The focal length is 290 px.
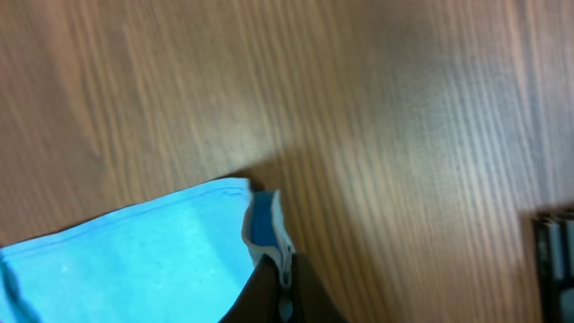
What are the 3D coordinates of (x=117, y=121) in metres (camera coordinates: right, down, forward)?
(-0.149, -0.035, 0.258)

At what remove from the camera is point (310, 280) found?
71 mm

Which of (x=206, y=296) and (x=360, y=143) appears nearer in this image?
(x=360, y=143)

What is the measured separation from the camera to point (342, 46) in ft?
0.773

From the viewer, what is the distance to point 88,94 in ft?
0.839

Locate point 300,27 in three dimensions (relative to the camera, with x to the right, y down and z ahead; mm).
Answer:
(13, -108, 235)

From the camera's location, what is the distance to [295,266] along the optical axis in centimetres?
8.0

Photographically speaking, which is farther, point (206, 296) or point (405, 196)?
point (206, 296)

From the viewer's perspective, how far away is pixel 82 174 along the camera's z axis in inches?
10.60

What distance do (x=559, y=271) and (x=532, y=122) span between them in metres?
0.127

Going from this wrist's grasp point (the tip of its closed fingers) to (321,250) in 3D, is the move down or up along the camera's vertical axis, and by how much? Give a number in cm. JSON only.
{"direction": "down", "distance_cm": 4.8}

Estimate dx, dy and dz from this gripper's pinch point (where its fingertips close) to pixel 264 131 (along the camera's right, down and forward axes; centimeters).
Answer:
(-1.7, -6.0, 15.7)

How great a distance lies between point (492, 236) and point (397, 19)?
205mm

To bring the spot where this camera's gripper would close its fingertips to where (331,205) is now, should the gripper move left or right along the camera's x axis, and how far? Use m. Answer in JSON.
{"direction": "right", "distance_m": 0.042}

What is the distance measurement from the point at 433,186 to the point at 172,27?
0.852 feet

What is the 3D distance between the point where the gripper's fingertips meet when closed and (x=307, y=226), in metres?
0.173

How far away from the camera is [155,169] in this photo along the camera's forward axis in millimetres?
264

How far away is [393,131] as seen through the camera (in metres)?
0.245

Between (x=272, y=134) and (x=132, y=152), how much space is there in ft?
0.422

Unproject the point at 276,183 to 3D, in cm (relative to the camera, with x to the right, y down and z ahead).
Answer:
(-0.7, 2.1, 25.9)

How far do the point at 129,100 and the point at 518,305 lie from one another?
1.288 ft

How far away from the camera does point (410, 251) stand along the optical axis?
0.864ft

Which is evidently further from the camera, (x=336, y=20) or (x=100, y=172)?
(x=100, y=172)

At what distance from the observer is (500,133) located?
24.0 centimetres

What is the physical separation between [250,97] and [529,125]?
232mm
